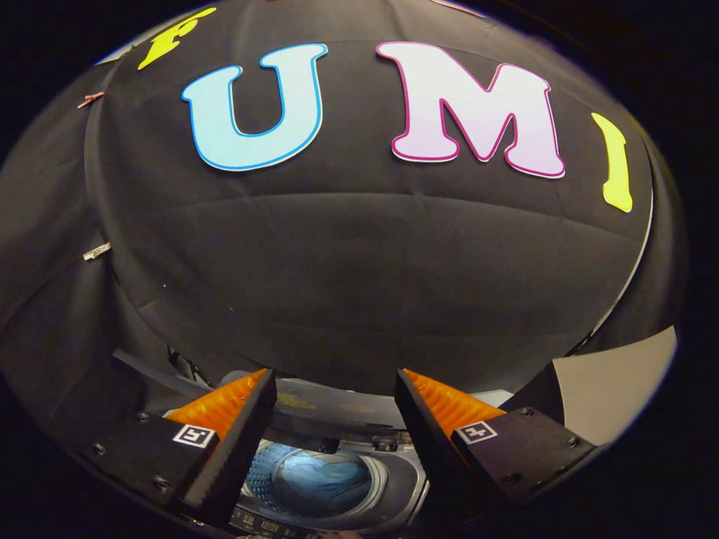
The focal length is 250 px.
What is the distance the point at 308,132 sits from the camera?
1.194ft

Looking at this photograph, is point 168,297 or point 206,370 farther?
point 206,370

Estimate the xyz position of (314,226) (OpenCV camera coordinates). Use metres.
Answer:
(-0.087, -0.097, 0.467)

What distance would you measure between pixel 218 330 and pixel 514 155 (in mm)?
964

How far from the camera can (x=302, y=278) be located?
539mm

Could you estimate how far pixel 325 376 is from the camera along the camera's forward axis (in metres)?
0.752

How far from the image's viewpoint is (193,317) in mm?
684

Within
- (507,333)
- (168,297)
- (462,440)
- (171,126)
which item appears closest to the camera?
(462,440)

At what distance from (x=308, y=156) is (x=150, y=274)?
0.680 m

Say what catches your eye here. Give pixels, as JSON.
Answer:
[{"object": "pale panel", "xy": [615, 382]}, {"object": "lid", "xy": [330, 400]}, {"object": "washing machine", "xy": [398, 480]}]

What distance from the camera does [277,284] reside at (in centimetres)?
55.8

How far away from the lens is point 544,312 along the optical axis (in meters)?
0.509

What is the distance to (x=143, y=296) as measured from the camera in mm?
609

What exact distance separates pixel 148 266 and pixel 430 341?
0.893 meters

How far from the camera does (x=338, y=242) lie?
1.578 ft

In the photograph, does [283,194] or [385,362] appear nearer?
[283,194]

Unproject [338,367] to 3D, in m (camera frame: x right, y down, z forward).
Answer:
(-0.060, 0.354, 0.711)

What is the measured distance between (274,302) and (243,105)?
1.754 feet
